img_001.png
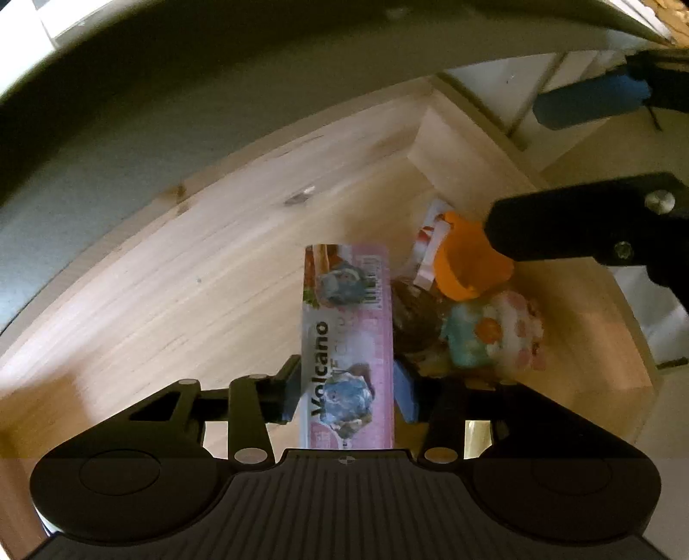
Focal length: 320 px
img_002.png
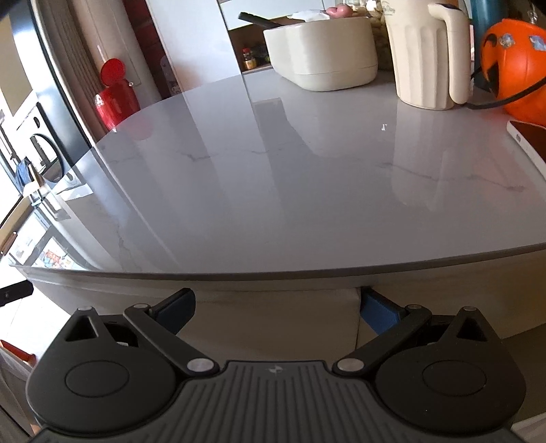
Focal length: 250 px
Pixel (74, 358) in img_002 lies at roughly 1.7 inches from the camera.
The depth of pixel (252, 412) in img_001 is 3.0 inches.
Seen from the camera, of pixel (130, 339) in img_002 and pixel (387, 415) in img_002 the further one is pixel (130, 339) in img_002.
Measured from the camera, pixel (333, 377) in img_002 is 2.0 inches away.
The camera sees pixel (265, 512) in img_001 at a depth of 1.7 inches.
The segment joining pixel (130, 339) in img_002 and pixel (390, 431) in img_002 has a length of 3.2 inches.
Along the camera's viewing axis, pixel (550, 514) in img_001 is 1.5 inches out.
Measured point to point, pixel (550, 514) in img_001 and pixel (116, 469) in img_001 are 3.3 inches apart.
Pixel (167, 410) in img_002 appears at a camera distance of 1.5 inches.
